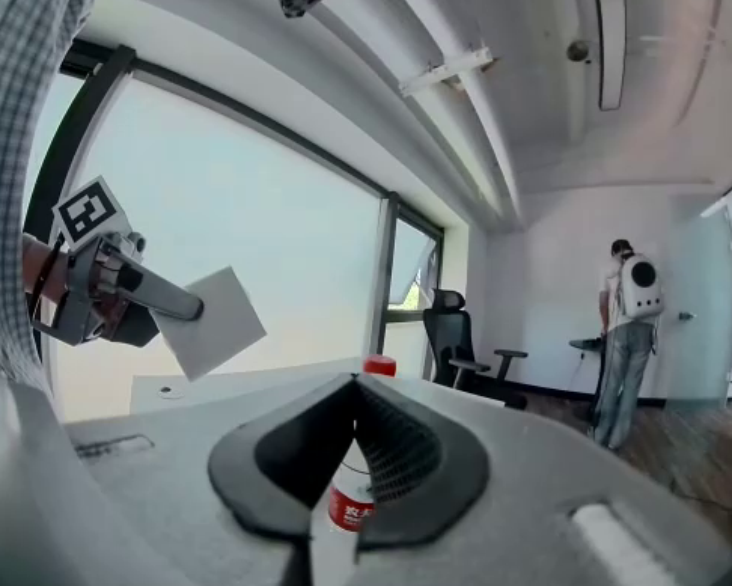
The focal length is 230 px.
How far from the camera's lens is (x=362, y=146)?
0.999 meters

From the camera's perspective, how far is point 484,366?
1.140 m

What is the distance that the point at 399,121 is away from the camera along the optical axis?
3.444 ft

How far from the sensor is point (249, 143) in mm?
839

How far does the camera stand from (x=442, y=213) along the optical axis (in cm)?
178.8

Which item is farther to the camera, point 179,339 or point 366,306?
point 366,306

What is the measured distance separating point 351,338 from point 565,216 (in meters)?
2.851

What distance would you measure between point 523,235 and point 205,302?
10.590ft

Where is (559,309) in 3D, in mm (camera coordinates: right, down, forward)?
(2228, 262, 2222)

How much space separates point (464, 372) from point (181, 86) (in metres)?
1.926

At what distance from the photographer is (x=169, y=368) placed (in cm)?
72.8

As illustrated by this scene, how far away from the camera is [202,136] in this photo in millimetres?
680

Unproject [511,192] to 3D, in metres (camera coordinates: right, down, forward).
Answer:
(1.259, -0.822, 1.642)

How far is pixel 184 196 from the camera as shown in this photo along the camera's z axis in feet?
2.274

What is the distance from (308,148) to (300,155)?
83mm

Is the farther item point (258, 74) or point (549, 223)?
point (549, 223)

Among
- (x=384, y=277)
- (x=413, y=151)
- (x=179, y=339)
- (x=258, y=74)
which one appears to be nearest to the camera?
(x=179, y=339)

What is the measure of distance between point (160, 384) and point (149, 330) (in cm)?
36.6

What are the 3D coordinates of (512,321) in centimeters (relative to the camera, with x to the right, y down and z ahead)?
(179.6, 39.3, 256.9)

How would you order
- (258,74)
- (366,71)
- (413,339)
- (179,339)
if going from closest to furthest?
(179,339) < (258,74) < (366,71) < (413,339)

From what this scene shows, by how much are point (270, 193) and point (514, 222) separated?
2.571 m

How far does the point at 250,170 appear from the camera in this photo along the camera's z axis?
87.5 cm

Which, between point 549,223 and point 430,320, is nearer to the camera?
point 430,320
